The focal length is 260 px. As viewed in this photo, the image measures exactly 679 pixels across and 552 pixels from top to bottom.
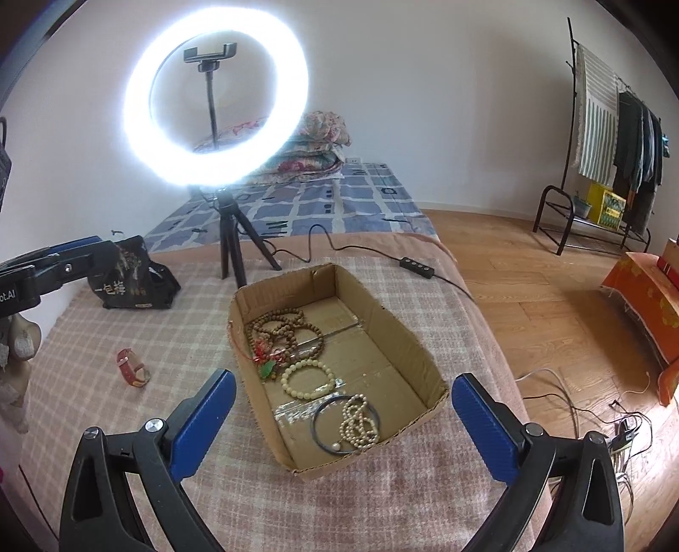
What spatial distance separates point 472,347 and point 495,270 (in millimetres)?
949

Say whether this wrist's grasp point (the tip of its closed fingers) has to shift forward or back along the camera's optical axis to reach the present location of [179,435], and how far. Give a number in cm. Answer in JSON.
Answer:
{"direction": "back", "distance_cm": 7.0}

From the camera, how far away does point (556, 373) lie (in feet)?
2.029

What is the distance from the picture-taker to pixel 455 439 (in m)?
0.235

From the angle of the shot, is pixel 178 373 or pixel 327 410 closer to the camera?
pixel 327 410

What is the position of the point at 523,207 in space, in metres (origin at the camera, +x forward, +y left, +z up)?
(1.580, -1.403, 0.680)

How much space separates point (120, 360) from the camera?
25.4 centimetres

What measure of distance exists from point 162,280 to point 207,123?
1253 millimetres

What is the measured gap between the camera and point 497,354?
1.115ft

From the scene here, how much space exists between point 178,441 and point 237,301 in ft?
1.019

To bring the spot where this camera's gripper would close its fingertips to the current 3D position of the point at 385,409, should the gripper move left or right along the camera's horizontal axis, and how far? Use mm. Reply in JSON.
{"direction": "right", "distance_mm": 48}

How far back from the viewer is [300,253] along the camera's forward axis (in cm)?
54.7

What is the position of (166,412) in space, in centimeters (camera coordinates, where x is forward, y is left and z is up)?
(25.7, 22.6, -15.2)

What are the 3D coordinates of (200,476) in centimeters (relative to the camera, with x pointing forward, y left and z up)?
(20.1, 15.2, -19.6)

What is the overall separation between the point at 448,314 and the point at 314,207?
1.983ft

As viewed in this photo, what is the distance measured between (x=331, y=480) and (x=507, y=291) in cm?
105.6

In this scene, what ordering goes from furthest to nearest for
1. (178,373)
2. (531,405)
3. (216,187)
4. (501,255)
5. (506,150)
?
(506,150)
(501,255)
(531,405)
(216,187)
(178,373)

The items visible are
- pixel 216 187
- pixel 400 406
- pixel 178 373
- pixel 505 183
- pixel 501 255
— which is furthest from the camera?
pixel 505 183

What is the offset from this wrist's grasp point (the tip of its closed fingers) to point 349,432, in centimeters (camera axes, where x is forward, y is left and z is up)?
(11.5, -0.7, -10.5)

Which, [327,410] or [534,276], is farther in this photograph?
[534,276]

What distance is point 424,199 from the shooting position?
1637 mm

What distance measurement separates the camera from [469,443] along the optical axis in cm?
22.8

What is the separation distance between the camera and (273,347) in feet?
1.114

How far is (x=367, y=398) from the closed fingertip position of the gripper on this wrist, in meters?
0.172

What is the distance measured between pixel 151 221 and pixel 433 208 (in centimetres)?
167.4

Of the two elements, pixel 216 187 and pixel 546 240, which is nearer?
pixel 216 187

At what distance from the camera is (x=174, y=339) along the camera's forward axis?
35.9 cm
